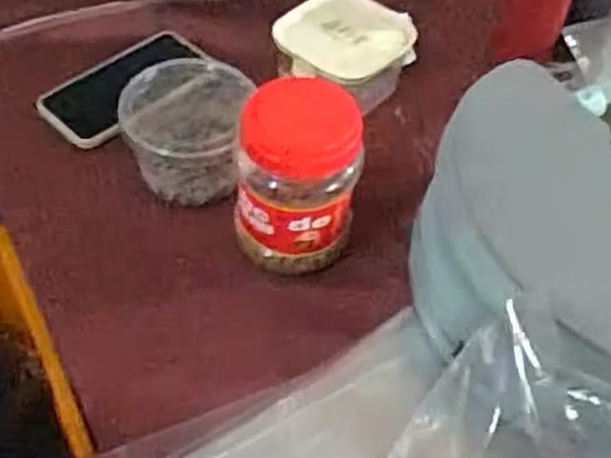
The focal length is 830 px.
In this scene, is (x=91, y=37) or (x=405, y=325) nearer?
(x=405, y=325)

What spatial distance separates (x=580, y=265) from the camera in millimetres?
545

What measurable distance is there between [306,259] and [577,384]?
0.225 metres

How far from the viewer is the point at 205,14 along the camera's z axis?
0.841 metres

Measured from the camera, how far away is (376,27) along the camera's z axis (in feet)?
2.494

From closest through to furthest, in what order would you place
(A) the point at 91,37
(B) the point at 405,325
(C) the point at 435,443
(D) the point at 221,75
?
(C) the point at 435,443
(B) the point at 405,325
(D) the point at 221,75
(A) the point at 91,37

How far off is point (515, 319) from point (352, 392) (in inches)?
4.96

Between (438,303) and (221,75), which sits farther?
(221,75)

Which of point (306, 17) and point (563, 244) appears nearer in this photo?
point (563, 244)

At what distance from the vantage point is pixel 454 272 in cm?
55.7

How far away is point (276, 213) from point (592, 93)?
26.8 centimetres

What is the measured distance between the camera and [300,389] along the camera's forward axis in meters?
0.585

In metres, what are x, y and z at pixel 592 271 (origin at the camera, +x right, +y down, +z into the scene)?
(0.186, 0.027, 0.544)

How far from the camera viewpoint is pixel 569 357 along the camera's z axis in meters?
0.513

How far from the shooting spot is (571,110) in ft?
2.031

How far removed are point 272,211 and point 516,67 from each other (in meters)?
0.224

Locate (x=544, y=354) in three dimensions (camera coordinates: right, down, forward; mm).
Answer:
(146, 77, 513)

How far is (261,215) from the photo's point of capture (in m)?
0.612

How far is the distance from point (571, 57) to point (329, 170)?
1.210ft

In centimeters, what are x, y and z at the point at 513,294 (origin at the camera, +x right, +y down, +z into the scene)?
(13.2, 4.2, 53.2)

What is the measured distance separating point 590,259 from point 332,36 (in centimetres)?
31.9

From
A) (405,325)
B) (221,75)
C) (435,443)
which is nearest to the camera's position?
(435,443)

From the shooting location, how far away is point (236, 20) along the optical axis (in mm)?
850
